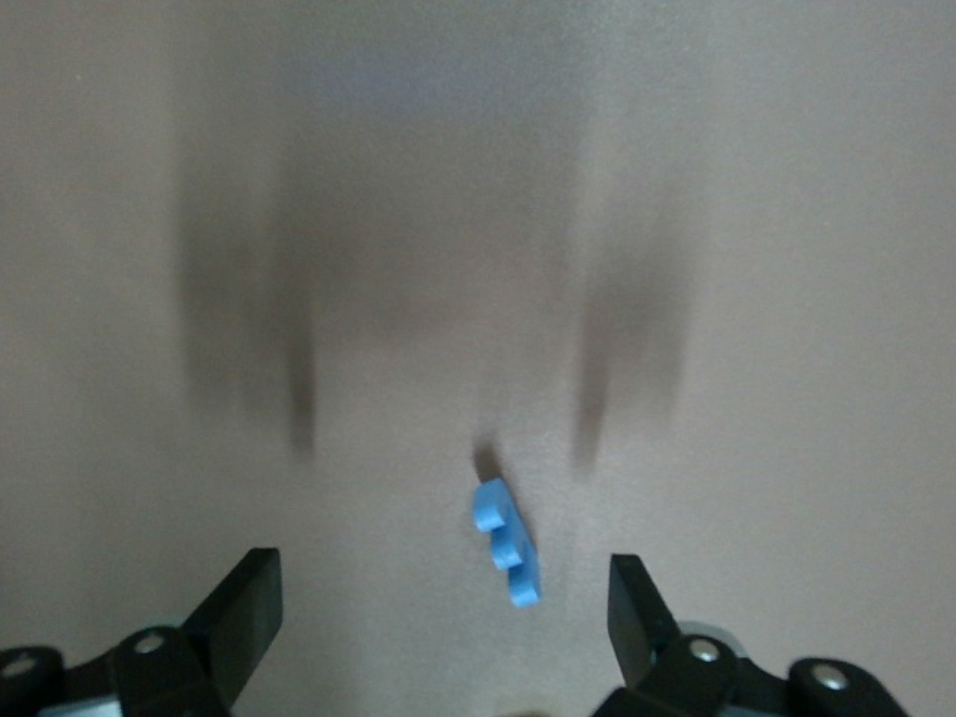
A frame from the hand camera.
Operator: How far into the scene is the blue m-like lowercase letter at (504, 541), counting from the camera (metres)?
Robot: Approximately 0.175 metres.
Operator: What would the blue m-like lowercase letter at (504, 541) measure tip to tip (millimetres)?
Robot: Approximately 40 millimetres.
